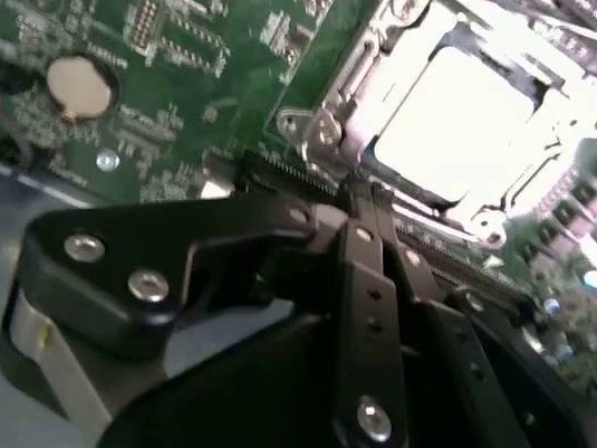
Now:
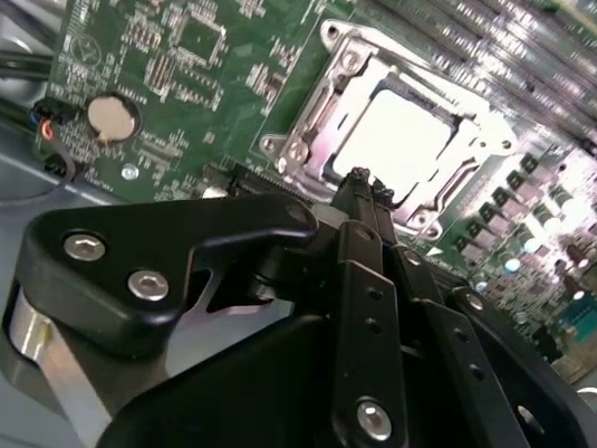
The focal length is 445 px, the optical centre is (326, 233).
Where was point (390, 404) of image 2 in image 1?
on the gripper
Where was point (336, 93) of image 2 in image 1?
[382, 52]
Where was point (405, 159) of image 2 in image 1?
[470, 142]
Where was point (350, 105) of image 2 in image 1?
[401, 69]
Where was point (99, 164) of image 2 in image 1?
[68, 150]
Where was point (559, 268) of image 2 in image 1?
out of view
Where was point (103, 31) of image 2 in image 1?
out of view
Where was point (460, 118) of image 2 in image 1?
[545, 88]
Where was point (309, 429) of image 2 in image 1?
on the gripper
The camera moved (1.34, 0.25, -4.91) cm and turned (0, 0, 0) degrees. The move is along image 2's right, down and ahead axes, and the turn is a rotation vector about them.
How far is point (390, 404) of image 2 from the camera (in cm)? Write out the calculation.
In image 1: it moves with the camera, so can't triangulate
Estimated depth ≈ 6.6 cm
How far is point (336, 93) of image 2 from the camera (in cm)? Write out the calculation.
In image 1: (382, 52)
Lens distortion: small
Corrected for the turn = (382, 52) rotated by (0, 0, 0) degrees = (382, 52)
Disparity in x = 382 − 336 = 46 px
Pixels from centre = 382 − 326 = 56 px
Depth = (focal length × move right − pixels from centre × move ahead) / disparity = (445 × 1.34 − 56 × (-4.91)) / 46 = (596.3 − (-274.96)) / 46 = 871.26 / 46 = 18.9 cm
